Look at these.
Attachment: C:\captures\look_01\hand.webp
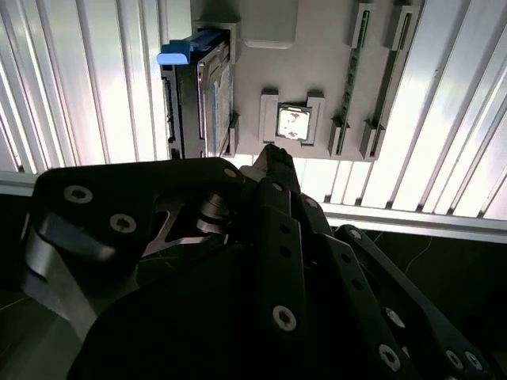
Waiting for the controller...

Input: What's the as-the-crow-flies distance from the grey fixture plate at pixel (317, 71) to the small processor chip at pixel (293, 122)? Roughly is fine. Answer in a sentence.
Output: Measured point to point, the grey fixture plate at pixel (317, 71) and the small processor chip at pixel (293, 122) are 56 millimeters apart.
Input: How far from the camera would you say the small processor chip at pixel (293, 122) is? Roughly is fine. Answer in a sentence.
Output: The z-distance from the camera to the small processor chip at pixel (293, 122) is 333 millimeters.
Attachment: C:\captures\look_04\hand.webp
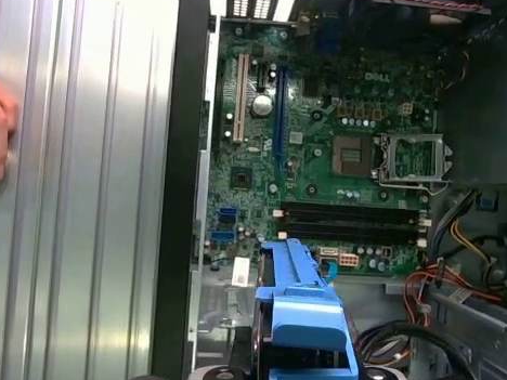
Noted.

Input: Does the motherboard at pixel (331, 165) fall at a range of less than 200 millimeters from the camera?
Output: no
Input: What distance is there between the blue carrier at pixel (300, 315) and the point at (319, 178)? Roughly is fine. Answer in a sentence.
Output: The point at (319, 178) lies at a distance from the blue carrier at pixel (300, 315) of about 331 millimeters.
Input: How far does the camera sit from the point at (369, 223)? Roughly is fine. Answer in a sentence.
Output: Looking through the camera, the point at (369, 223) is about 428 millimeters away.
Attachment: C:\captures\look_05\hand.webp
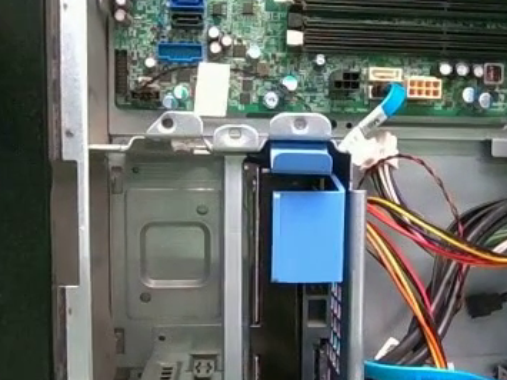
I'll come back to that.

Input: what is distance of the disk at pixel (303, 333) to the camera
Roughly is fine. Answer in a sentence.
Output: The disk at pixel (303, 333) has a depth from the camera of 164 millimeters.
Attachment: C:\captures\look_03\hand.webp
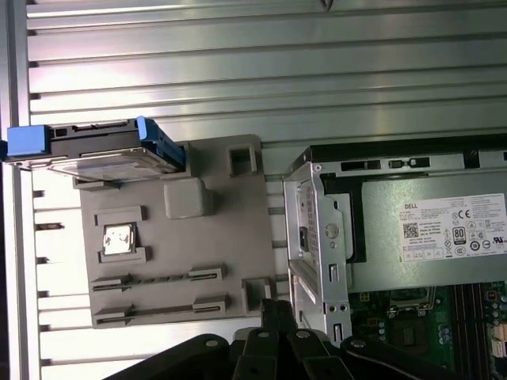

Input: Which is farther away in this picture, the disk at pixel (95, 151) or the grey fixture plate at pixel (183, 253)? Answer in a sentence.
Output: Comparing how far the disk at pixel (95, 151) and the grey fixture plate at pixel (183, 253) are from the camera, the farther is the grey fixture plate.
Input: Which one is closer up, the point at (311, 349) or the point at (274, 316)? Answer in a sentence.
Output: Looking at the point at (311, 349) and the point at (274, 316), the camera sits closer to the point at (311, 349).
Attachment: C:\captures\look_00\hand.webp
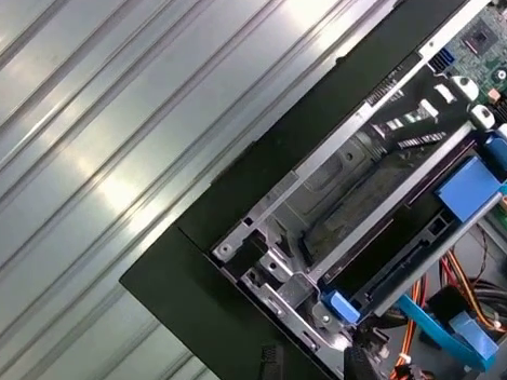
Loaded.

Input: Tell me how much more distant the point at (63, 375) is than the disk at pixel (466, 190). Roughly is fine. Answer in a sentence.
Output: In this image, the point at (63, 375) is behind the disk at pixel (466, 190) by roughly 177 millimeters.
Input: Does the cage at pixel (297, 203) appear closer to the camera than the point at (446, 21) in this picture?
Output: no
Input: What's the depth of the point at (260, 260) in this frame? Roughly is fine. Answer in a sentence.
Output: The distance between the camera and the point at (260, 260) comes out to 199 millimeters.
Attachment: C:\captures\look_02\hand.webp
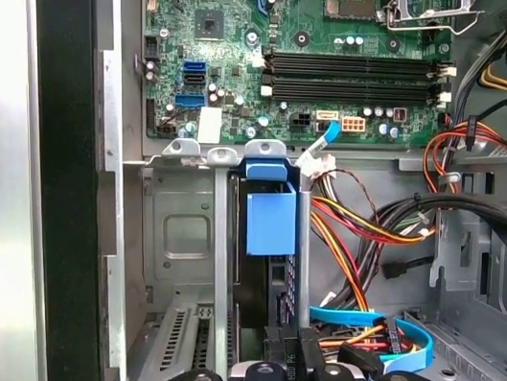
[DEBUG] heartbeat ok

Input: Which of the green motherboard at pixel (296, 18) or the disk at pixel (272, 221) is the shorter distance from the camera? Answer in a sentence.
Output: Looking at the green motherboard at pixel (296, 18) and the disk at pixel (272, 221), the camera sits closer to the disk.
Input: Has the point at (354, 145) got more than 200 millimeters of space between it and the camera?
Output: yes
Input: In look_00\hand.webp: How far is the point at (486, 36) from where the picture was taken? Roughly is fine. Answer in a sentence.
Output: The photo places the point at (486, 36) at a depth of 325 millimeters.
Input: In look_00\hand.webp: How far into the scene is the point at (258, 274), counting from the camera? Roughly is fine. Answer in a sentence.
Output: The point at (258, 274) has a depth from the camera of 197 millimeters.
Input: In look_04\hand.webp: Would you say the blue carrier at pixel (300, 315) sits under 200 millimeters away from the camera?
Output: yes
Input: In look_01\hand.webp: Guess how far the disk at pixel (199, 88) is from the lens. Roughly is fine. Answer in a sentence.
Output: The disk at pixel (199, 88) sits 182 millimeters from the camera.
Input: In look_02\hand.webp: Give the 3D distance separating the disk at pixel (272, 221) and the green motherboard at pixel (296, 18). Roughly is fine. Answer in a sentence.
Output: The green motherboard at pixel (296, 18) lies at a distance from the disk at pixel (272, 221) of about 201 millimeters.
